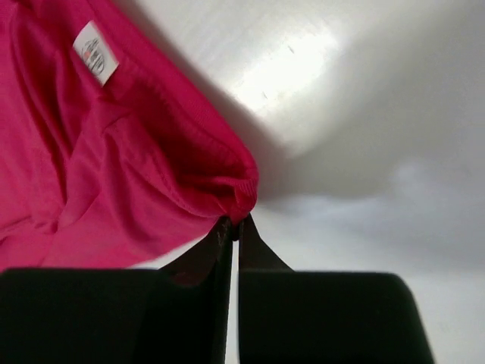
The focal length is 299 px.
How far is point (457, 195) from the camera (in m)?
0.12
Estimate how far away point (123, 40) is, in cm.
14.3
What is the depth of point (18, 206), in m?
0.26
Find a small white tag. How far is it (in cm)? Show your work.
Position in the image: (95, 51)
Edges: (81, 31), (110, 75)
Apparent size = √((110 - 81)² + (75 - 31)²) = 53 px
Real size ≈ 2.7 cm
Distance from the camera = focal length · real size / apparent size = 299 · 2.7 / 53 = 15.2 cm
